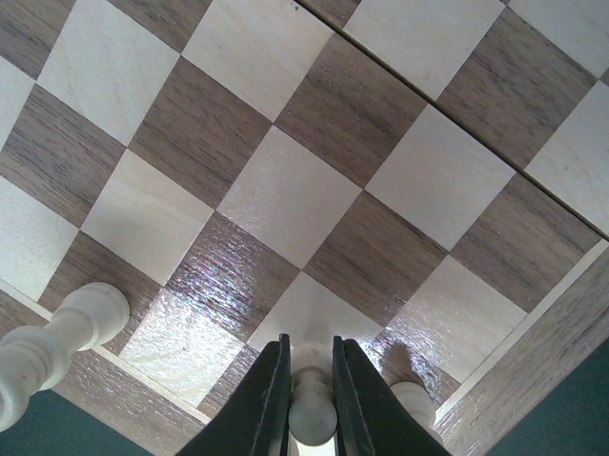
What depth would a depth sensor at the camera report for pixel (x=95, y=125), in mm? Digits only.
104

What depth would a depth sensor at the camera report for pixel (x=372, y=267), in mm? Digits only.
108

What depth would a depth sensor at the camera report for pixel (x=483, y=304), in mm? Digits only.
109

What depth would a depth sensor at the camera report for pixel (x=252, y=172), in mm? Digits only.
105

